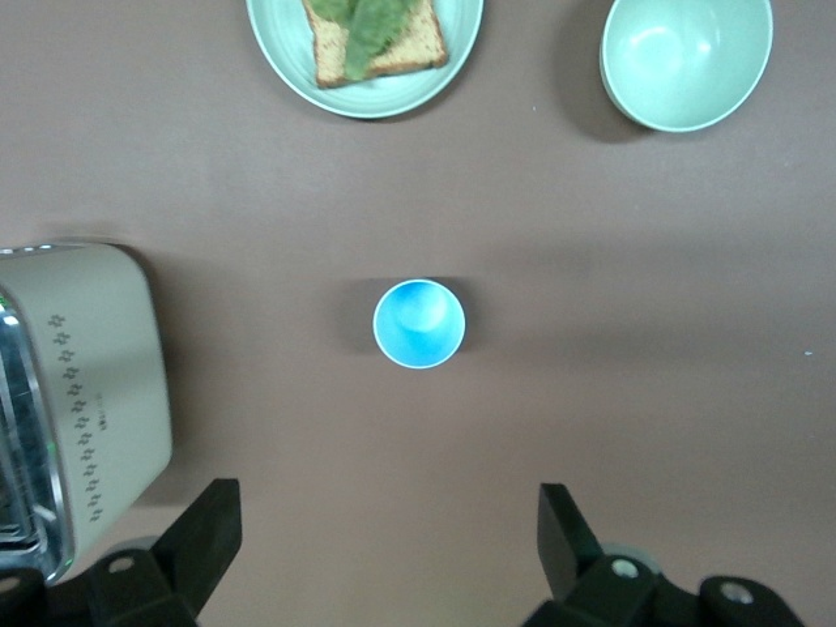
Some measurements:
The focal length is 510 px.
Query: what's the side-to-side gap from the fingers to the pale blue cup at (419, 316)
[inches] Reply in plain English.
Result: The left/right displacement of the pale blue cup at (419, 316) relative to the tool tip is 0.3 inches right.
Query: How far does the hand have to reach forward to get level with the pale blue cup at (419, 316)? [inches] Reply in plain English.
Result: Ignoring sideways offset, the pale blue cup at (419, 316) is ahead of the fingertips along the approach axis by 13.6 inches.
Query: Is the toaster at (85, 418) found on the right side of the jaws from the camera's view?
Result: No.
Query: how about the pale blue cup at (419, 316), up or down from the gripper axis in the gripper cam? Reply in plain English.
Result: In my own camera frame, to point at the pale blue cup at (419, 316) I have to go up.
Query: What's the along-axis gap between the gripper tips and the toaster at (85, 418)? [inches] Reply in plain English.
Result: The remaining forward travel before the fingers are even with the toaster at (85, 418) is 8.6 inches.
